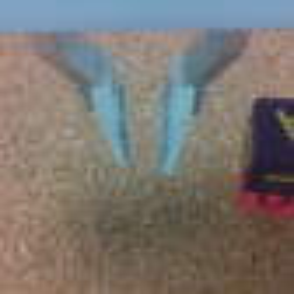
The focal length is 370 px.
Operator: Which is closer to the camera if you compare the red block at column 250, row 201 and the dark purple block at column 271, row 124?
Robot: The dark purple block, it seems.
